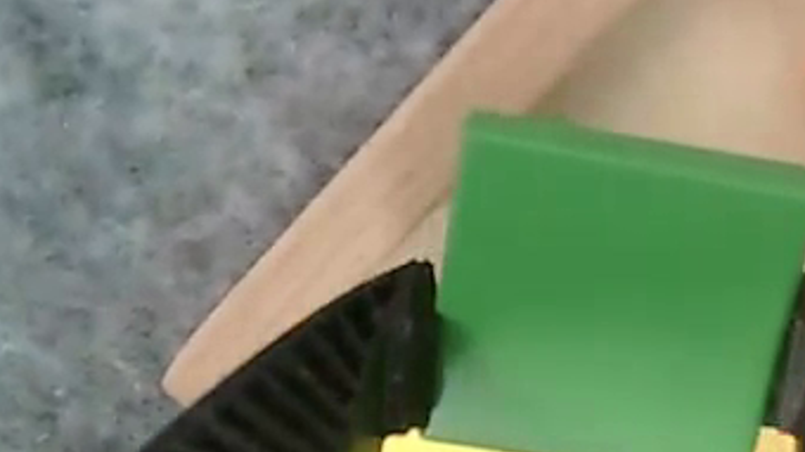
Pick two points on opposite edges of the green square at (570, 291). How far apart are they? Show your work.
Real span: about 3.6 cm
Endpoints: (443, 270), (786, 328)
Apparent span = sqrt((786 - 443)^2 + (328 - 270)^2) = 348 px
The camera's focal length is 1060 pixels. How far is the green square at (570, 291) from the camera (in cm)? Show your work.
Distance = focal length * real span / apparent span = 1060 * 3.6 / 348 = 11.0 cm
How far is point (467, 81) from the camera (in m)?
0.123
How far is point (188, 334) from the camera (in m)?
0.147
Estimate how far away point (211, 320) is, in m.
0.141
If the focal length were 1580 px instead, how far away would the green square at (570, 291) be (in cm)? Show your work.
Distance = focal length * real span / apparent span = 1580 * 3.6 / 348 = 16.3 cm
